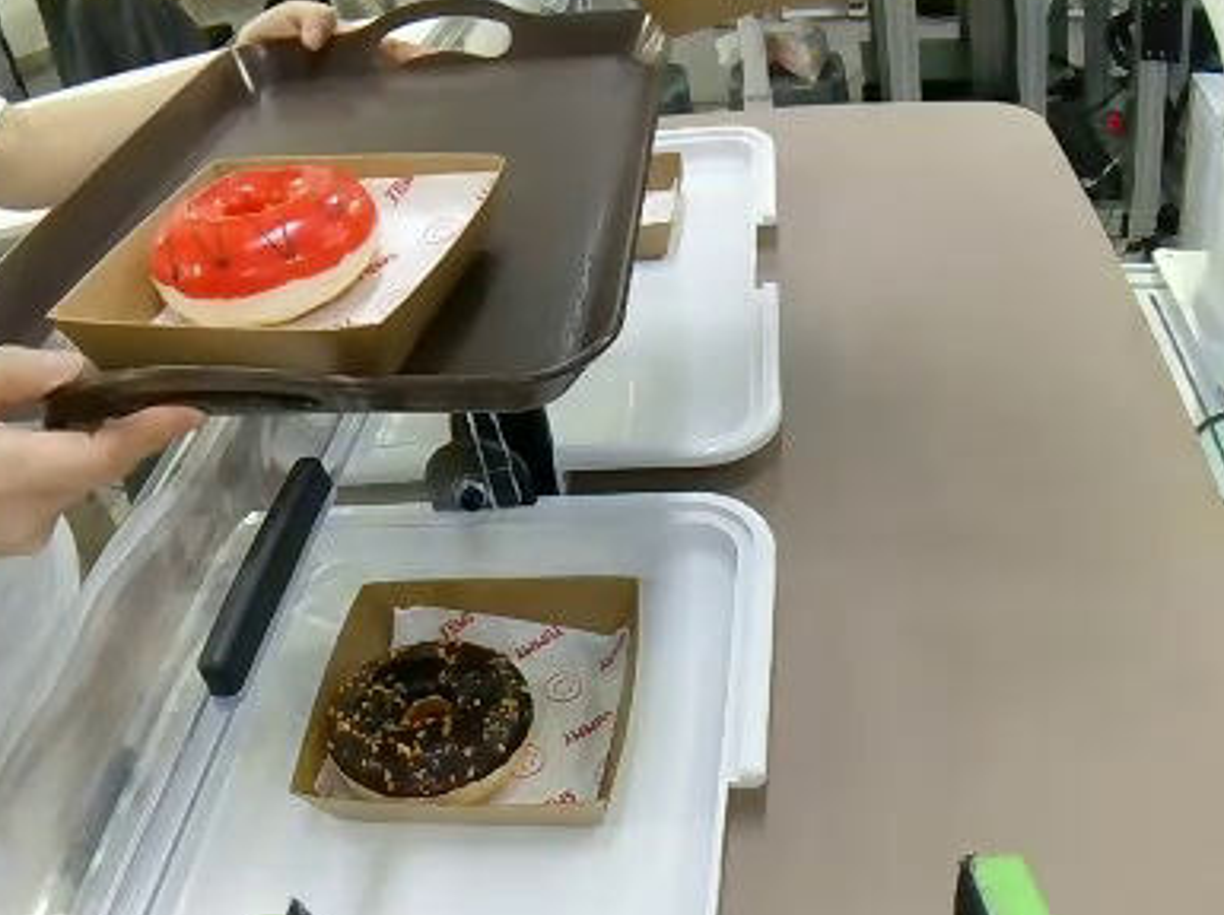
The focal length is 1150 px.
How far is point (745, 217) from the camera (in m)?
0.84
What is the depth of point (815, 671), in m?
0.53
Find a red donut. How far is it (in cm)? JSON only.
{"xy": [262, 243], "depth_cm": 40.6}
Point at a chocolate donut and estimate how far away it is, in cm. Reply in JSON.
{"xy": [430, 725], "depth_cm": 50.6}
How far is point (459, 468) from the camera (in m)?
0.59
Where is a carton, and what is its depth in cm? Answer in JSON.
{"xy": [599, 605], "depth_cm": 55.5}
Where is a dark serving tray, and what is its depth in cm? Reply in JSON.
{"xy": [564, 106], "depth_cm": 58.7}
